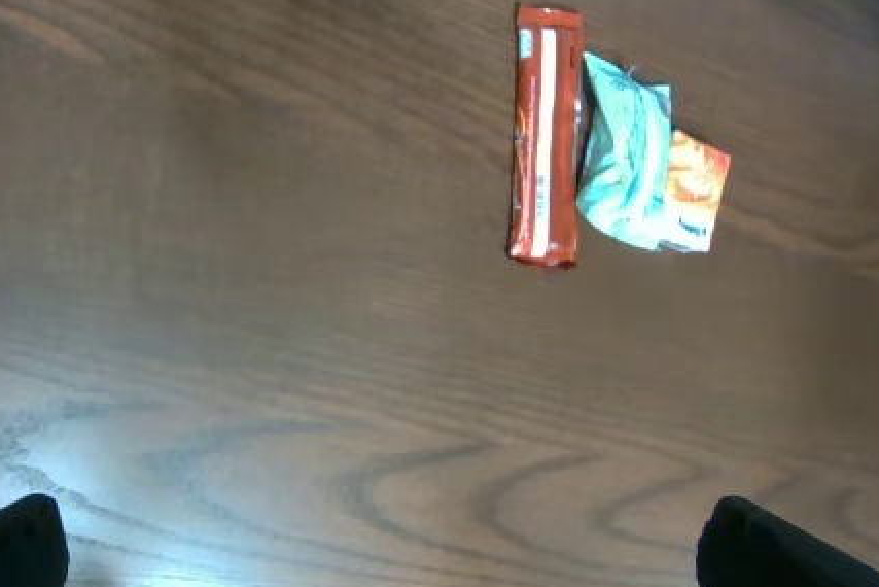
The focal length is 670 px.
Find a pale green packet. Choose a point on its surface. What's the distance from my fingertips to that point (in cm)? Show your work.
Where the fingertips would meet: pixel (370, 535), depth ≈ 9.5 cm
Pale green packet: pixel (626, 159), depth ≈ 44.7 cm
Ahead = object depth − fingertip depth = 44.7 − 9.5 = 35.2 cm
Right of the fingertips ≈ 16.8 cm
Down from the fingertips ≈ -12.7 cm
Straight-line distance = √(ahead² + right² + down²) = √(35.2² + 16.8² + (-12.7)²) = 41.0 cm
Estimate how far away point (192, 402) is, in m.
0.389
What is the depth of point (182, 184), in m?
0.386
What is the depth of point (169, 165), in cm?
38.3
